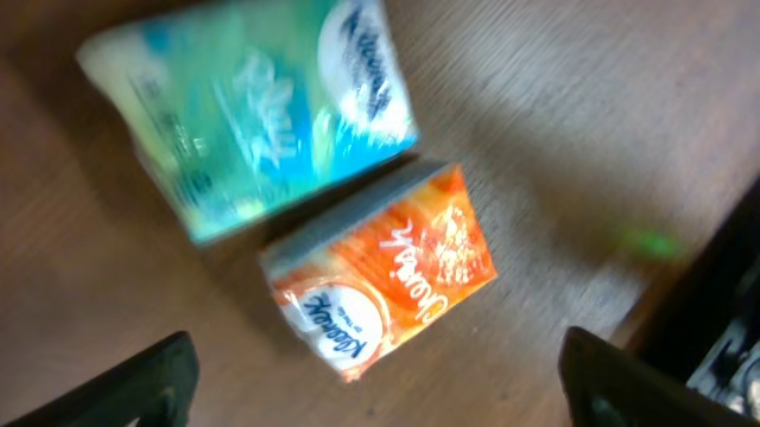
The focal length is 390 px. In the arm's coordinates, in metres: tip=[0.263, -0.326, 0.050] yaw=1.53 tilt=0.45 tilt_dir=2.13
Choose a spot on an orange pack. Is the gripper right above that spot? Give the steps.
Orange pack: at (368, 286)
Spot straight below the gripper: (342, 300)
Gap right in the image: about 0.010 m
Gap up in the image: about 0.003 m
Image right, in the arm's axes = (cos(yaw), sin(yaw)) = (cos(1.53), sin(1.53)) = (0.041, 0.999)
Image up, in the arm's axes = (-sin(yaw), cos(yaw)) = (-0.999, 0.041)
Move = gap right * image right + gap up * image up = 0.010 * (0.041, 0.999) + 0.003 * (-0.999, 0.041) = (-0.003, 0.010) m
New position = tip + move = (0.263, -0.326) + (-0.003, 0.010) = (0.260, -0.316) m
Distance to move = sqrt((-0.003)^2 + 0.010^2) = 0.010 m
Lined up (within 0.02 m)? 0.010 < 0.02, so yes
